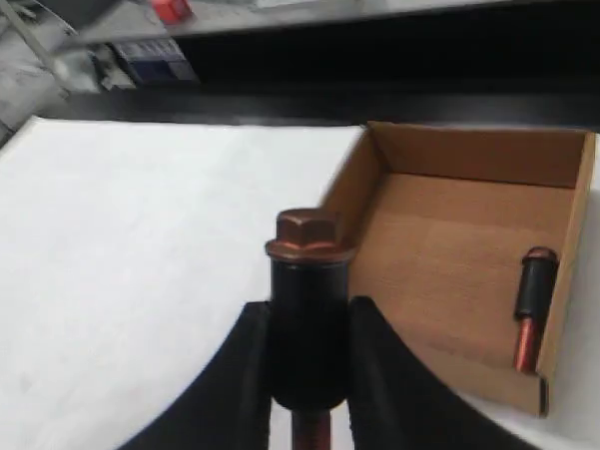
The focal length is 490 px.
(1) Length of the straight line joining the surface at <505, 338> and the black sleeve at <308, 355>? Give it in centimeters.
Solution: 18.9
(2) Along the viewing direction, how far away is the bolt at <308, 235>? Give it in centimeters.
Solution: 10.4
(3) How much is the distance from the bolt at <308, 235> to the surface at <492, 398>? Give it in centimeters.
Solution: 18.4
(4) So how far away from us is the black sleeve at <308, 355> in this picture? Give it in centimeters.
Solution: 10.7
